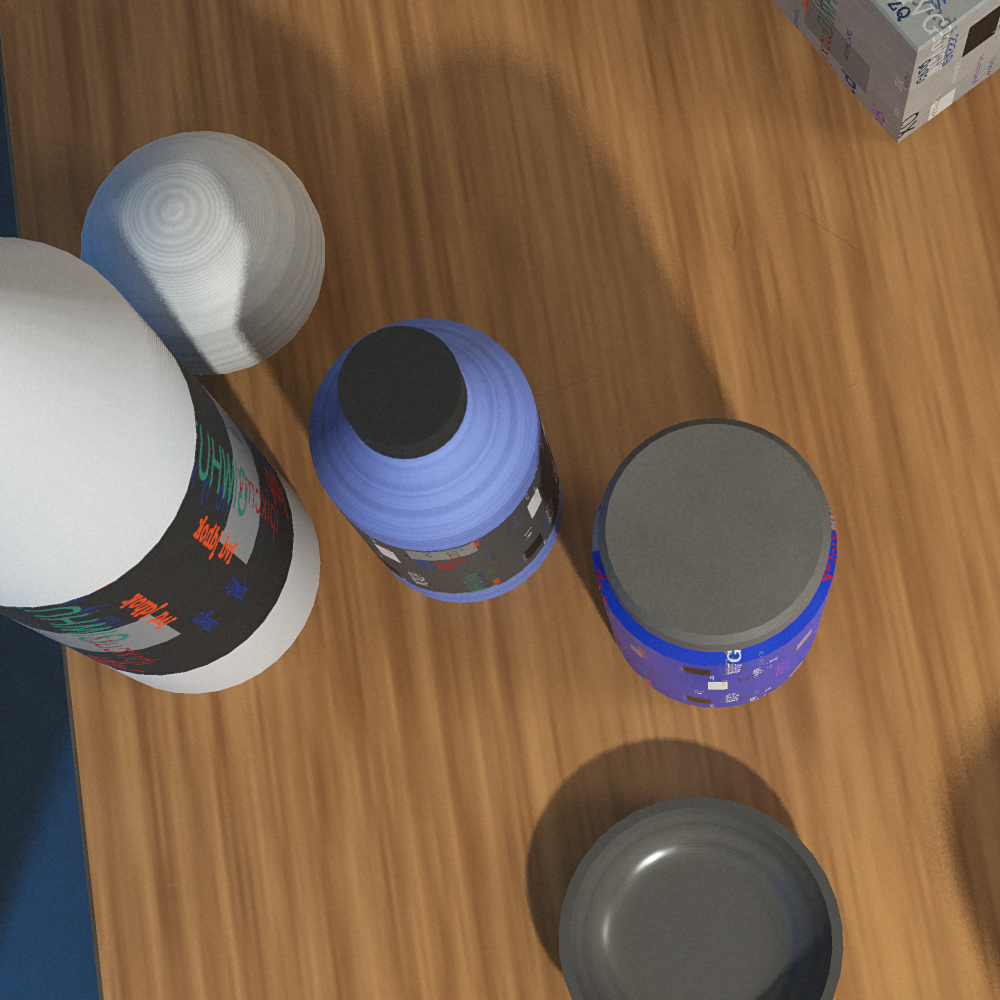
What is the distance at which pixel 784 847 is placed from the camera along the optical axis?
0.562m

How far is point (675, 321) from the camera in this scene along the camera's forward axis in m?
0.614

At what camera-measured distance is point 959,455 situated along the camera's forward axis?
596 millimetres

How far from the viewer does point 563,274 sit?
24.45 inches

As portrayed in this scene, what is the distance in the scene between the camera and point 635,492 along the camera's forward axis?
0.491m

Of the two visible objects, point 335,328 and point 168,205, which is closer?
point 168,205

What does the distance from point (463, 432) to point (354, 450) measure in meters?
0.028

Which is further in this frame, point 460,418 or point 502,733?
point 502,733

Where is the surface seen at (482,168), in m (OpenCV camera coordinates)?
(-0.005, -0.104, 0.632)

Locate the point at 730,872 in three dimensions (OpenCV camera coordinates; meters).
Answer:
(0.065, 0.106, 0.571)

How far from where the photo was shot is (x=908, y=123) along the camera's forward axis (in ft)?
1.995

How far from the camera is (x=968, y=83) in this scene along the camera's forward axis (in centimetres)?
61.3

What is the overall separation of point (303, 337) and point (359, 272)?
2.7 centimetres

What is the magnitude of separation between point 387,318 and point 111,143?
110 millimetres

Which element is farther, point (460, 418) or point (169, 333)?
point (169, 333)

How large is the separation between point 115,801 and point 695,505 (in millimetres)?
215

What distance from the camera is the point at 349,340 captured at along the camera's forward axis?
24.55 inches
